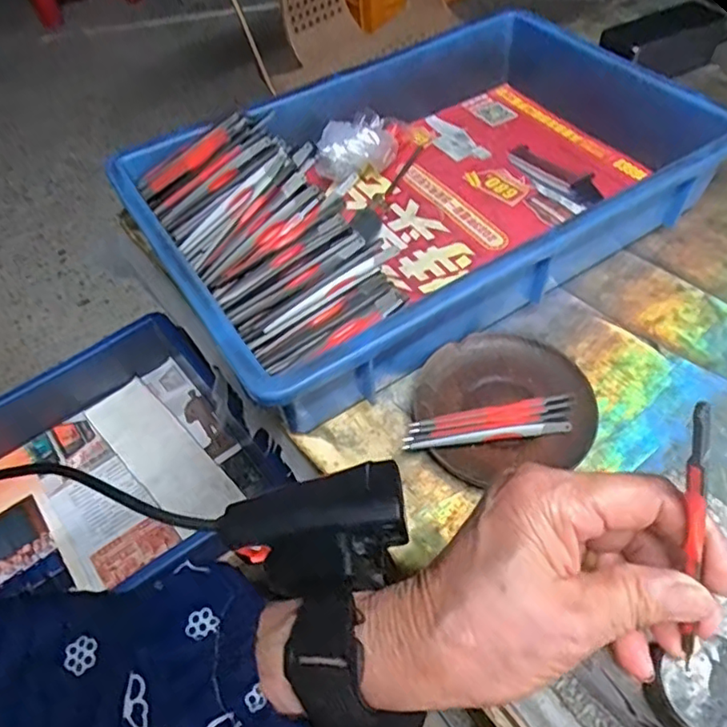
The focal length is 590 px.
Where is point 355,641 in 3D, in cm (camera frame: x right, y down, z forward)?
(-0.3, 9.3, 19.7)

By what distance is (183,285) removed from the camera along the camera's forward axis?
38.1 cm

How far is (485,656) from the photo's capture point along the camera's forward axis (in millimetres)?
186

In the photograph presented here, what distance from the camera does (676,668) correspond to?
0.220 m

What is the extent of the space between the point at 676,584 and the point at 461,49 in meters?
0.529

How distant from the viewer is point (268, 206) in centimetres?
40.4

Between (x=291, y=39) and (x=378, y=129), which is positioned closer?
(x=378, y=129)

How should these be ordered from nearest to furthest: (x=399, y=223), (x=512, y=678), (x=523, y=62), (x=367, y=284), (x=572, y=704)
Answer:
1. (x=512, y=678)
2. (x=572, y=704)
3. (x=367, y=284)
4. (x=399, y=223)
5. (x=523, y=62)

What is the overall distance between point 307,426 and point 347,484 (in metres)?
0.159

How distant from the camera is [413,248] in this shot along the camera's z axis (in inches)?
19.01

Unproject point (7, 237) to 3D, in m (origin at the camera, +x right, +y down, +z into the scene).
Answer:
(-0.716, -0.255, 1.210)

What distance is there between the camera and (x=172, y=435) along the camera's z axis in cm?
66.0

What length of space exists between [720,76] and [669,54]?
6.8 centimetres

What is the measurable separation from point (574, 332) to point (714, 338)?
9.4cm

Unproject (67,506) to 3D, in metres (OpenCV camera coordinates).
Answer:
(-0.305, 0.147, 0.619)

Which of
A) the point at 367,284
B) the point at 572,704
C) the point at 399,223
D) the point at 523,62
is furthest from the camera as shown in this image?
the point at 523,62

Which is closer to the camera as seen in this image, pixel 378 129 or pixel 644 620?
pixel 644 620

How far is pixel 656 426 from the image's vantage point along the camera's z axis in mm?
364

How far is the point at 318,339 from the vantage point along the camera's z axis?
377 mm

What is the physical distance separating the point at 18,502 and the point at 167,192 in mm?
381

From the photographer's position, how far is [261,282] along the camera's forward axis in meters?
0.388

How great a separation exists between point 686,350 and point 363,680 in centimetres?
32.4

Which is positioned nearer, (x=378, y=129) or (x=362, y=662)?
(x=362, y=662)
